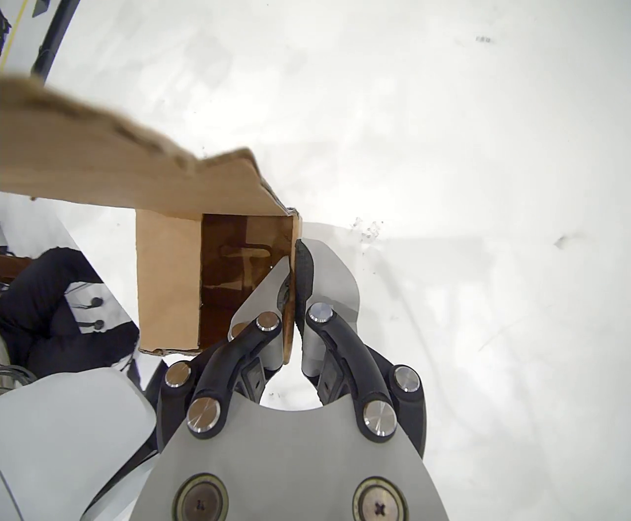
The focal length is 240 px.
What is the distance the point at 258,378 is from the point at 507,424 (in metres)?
0.216

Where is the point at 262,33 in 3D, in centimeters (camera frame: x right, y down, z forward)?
(-3.6, -21.8, 22.3)

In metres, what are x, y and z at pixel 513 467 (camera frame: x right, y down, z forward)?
(0.173, 0.171, 0.164)

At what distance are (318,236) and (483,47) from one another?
0.196 m

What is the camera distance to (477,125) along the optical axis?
16.5 cm

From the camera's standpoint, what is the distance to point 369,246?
20.0 centimetres

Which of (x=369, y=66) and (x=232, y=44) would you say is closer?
(x=369, y=66)

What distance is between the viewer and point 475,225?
170 millimetres

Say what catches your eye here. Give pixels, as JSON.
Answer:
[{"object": "carton", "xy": [167, 277]}]

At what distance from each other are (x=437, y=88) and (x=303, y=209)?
0.145m

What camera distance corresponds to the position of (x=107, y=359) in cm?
73.6

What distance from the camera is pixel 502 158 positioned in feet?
0.527

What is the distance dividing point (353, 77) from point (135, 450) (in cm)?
52.0

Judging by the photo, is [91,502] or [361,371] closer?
[361,371]

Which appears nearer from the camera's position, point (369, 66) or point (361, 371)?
point (361, 371)

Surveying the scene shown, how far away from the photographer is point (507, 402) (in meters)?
0.166

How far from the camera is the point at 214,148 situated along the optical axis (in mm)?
252

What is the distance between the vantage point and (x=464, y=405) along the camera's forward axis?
17.8 cm
